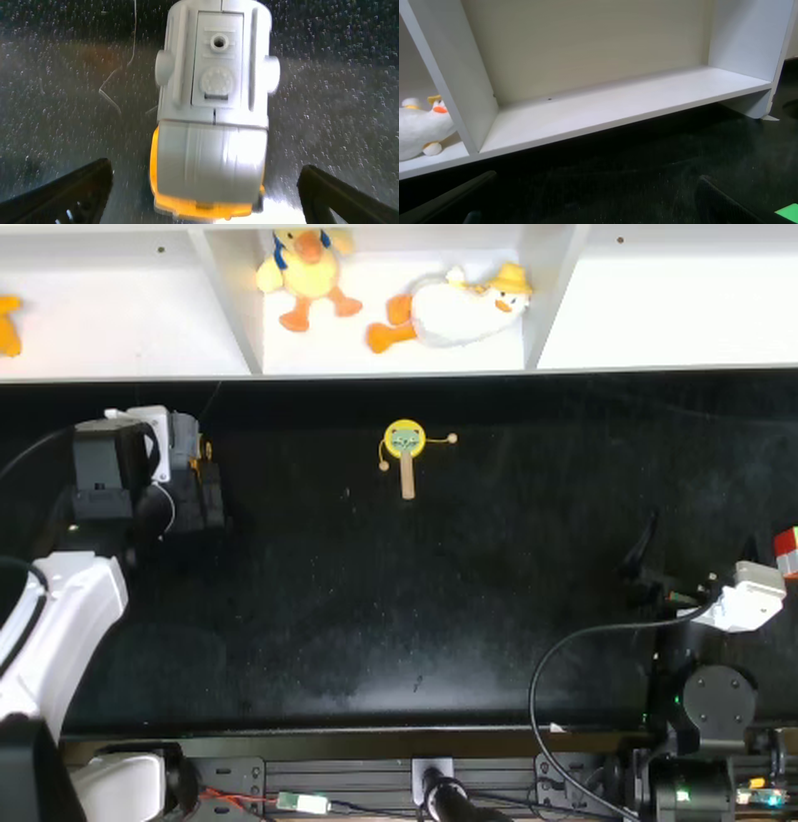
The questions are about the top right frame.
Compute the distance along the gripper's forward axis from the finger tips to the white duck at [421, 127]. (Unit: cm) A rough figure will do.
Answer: roughly 15 cm
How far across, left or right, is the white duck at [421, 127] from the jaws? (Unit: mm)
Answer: left by 266 mm
